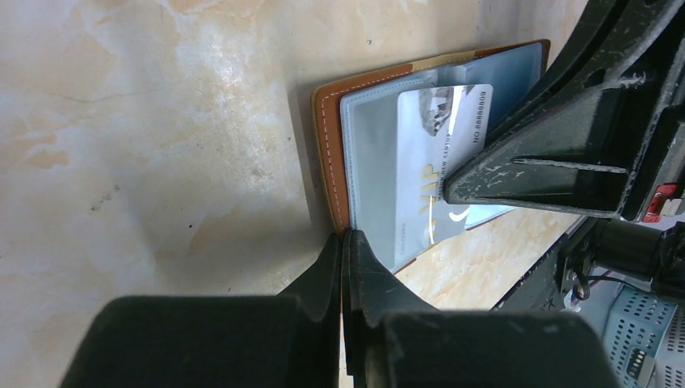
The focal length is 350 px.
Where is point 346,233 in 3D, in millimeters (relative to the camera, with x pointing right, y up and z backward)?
(-1, -16, -142)

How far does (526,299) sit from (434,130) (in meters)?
0.267

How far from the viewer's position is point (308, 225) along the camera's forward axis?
143mm

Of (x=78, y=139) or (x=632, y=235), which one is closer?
(x=78, y=139)

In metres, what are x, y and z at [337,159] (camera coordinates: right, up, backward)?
(-0.004, 0.013, -0.132)

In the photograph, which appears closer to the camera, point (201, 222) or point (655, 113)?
point (201, 222)

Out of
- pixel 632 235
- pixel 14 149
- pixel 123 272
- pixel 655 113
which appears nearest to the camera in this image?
pixel 14 149

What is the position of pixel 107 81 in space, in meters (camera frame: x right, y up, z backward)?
(-0.061, 0.029, -0.088)

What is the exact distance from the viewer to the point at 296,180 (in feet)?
0.438

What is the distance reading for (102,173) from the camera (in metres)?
0.092

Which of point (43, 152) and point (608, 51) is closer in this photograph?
point (43, 152)

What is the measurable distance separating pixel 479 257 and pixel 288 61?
0.203 m

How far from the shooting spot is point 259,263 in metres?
0.132

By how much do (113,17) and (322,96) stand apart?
0.207 feet

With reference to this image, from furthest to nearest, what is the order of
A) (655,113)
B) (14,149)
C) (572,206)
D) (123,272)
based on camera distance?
(572,206), (655,113), (123,272), (14,149)

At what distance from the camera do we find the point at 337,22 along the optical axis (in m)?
0.127

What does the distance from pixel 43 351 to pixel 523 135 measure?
19.2cm

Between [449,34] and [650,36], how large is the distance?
78 mm

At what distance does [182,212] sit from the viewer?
0.109 metres

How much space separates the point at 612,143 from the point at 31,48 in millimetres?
211

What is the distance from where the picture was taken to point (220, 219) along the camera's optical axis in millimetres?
117

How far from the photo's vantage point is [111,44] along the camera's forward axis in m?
0.086

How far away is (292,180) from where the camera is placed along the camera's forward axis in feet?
0.433
